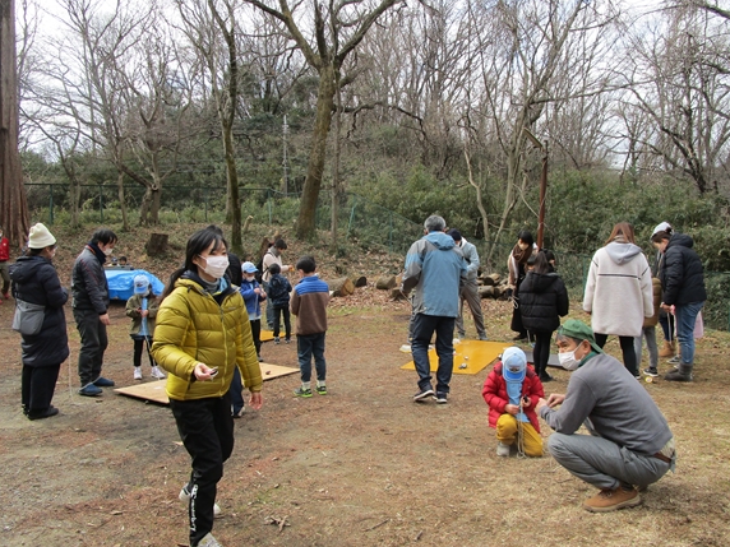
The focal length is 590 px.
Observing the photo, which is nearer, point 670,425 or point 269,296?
point 670,425

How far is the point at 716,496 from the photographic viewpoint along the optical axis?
12.7ft

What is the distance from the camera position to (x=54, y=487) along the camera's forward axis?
4315 millimetres

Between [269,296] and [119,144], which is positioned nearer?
[269,296]

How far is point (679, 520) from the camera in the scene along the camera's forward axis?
3540 mm

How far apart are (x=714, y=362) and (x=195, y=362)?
7.77 meters

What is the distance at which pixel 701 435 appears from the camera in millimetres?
5176

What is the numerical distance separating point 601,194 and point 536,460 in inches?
640

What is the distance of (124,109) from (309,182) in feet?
25.7

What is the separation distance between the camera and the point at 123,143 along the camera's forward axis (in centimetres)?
2223

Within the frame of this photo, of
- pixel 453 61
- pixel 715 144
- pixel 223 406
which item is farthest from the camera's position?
pixel 453 61

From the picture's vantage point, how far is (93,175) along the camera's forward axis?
27.9m

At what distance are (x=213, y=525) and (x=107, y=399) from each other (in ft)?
11.5

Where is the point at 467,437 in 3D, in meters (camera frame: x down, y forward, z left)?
(1.45, 5.20, -0.90)

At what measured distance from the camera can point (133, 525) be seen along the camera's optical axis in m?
3.70

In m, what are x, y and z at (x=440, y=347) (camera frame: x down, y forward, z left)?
(0.77, 6.12, -0.79)

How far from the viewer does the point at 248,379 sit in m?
3.66

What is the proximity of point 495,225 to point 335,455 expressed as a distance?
17.1 metres

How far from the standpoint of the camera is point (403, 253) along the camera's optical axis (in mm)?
20824

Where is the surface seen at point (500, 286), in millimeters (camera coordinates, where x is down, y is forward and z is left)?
(310, 14352, -3302)

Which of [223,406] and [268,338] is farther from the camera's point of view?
[268,338]

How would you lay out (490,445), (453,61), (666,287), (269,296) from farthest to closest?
(453,61) → (269,296) → (666,287) → (490,445)

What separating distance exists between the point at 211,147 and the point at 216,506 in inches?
1094
